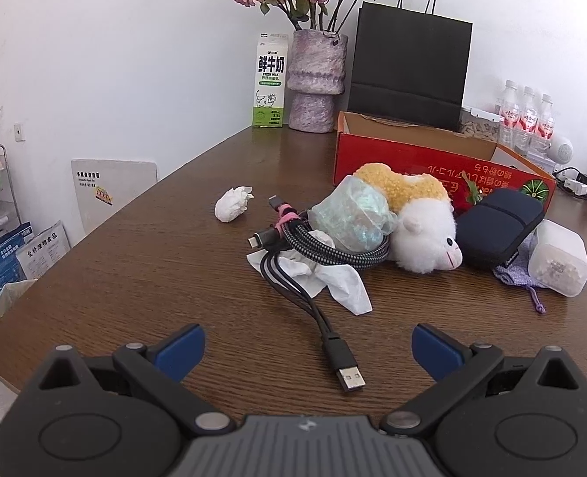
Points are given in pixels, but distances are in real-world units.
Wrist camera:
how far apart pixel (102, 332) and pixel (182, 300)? Approximately 0.061 m.
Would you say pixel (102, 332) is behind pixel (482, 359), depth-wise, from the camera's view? yes
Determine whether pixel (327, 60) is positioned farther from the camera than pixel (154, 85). no
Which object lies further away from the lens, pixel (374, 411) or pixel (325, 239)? The farther one is pixel (325, 239).
